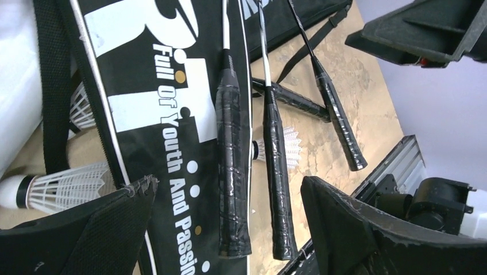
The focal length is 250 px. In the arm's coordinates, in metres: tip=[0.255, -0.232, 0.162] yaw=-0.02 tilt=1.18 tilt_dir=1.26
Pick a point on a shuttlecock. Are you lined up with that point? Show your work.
Shuttlecock: pixel (291, 140)
Going straight down, the gripper lands at: (179, 189)
Error right in the picture ≈ 0.149 m
Error up in the picture ≈ 0.070 m
Picture right, in the arm's axes = (cos(yaw), sin(yaw)) = (cos(-0.02), sin(-0.02)) = (1.000, -0.020)
Picture up, in the arm's axes = (-sin(yaw), cos(yaw)) = (0.020, 1.000)
Move = error right × picture right + error up × picture up = 0.149 × (1.000, -0.020) + 0.070 × (0.020, 1.000) = (0.150, 0.067) m
Target = tip + move = (0.255, -0.232) + (0.150, 0.067) = (0.405, -0.165) m
Length of the move = √(0.150² + 0.067²) = 0.164 m
Lined up (within 0.02 m)? 0.164 ≥ 0.02, so no
